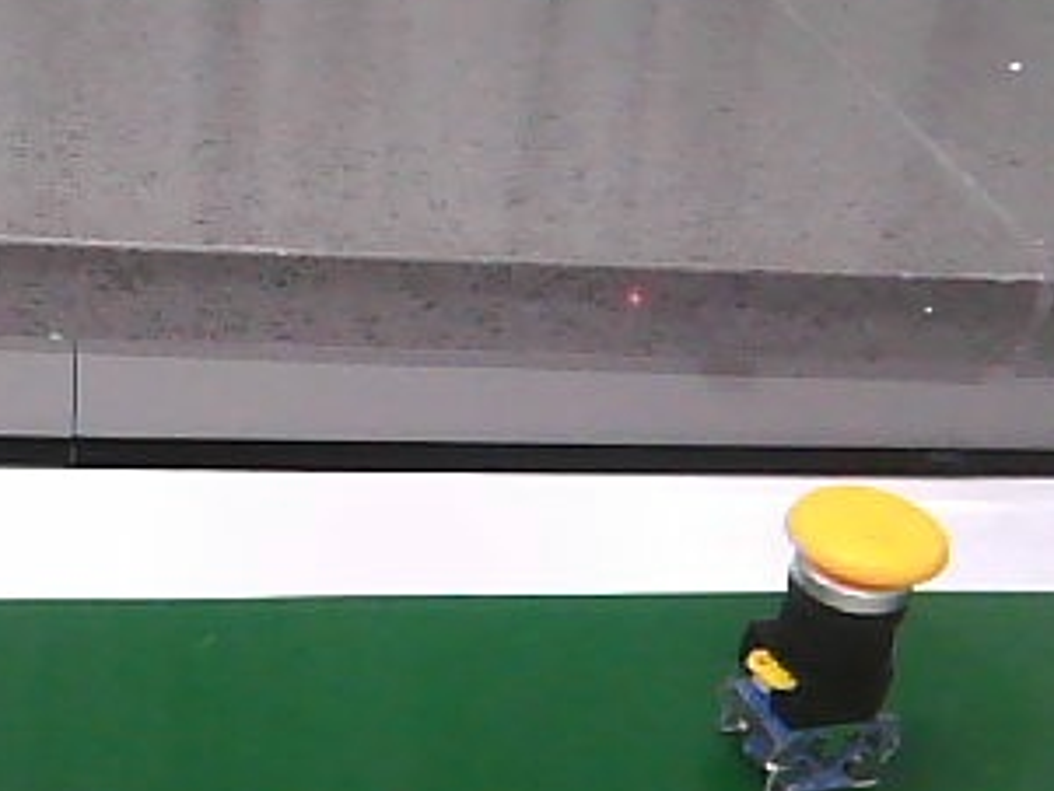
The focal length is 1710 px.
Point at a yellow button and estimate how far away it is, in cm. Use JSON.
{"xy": [856, 533], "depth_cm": 41.8}
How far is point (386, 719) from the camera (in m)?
0.447
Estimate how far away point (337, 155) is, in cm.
69.4
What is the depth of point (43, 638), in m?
0.462
